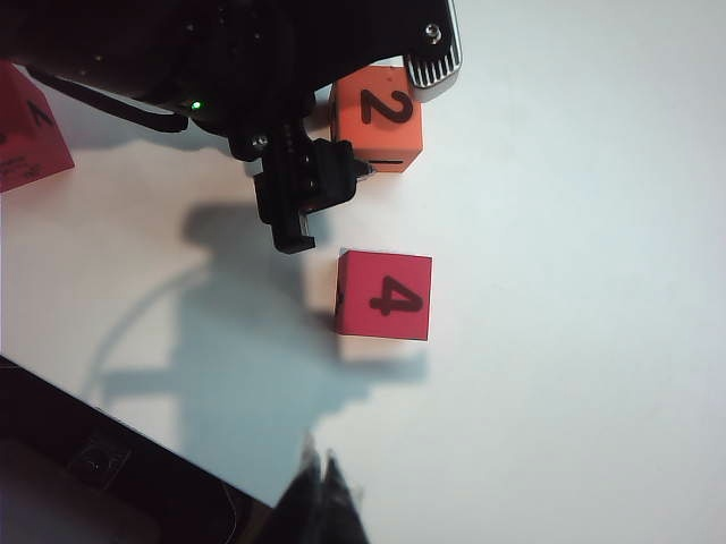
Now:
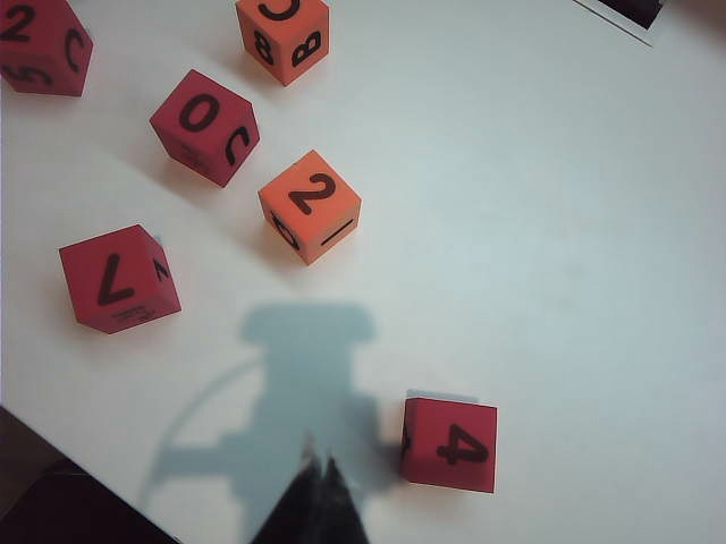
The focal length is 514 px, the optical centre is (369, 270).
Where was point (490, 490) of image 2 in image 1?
[424, 337]
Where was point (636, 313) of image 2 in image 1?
[578, 162]
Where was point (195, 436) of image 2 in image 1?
[108, 304]
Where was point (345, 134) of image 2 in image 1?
out of view
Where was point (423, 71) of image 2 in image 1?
out of view
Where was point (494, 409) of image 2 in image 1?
[429, 259]
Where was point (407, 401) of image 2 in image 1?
[341, 258]
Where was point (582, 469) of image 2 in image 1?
[516, 318]
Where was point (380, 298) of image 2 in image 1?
hidden
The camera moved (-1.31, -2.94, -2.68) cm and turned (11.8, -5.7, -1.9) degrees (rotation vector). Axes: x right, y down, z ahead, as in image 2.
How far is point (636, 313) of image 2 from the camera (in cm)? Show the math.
Same point in image 1: (578, 162)
Lens distortion: small
Without the rotation = (578, 162) rotated by (-11.8, 5.7, 1.9) degrees = (637, 275)
Shift in y = 275 − 313 = -38 px
Pixels from centre = 275 − 270 = 5 px
Depth = (focal length × move down − pixels from centre × move ahead) ÷ shift = (514 × (-2.94) − 5 × (-2.68)) ÷ (-38) = (-1511.16 − (-13.4)) ÷ (-38) = -1497.76 ÷ (-38) = 39.4 cm
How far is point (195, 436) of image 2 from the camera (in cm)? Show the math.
Same point in image 1: (108, 304)
Lens distortion: small
Without the rotation = (108, 304) rotated by (-11.8, 5.7, 1.9) degrees = (159, 401)
Shift in x = 159 − 195 = -36 px
Pixels from centre = 159 − 369 = -210 px
Depth = (focal length × move right − pixels from centre × move ahead) ÷ shift = (514 × (-1.31) − (-210) × (-2.68)) ÷ (-36) = (-673.34 − 562.8) ÷ (-36) = -1236.14 ÷ (-36) = 34.3 cm
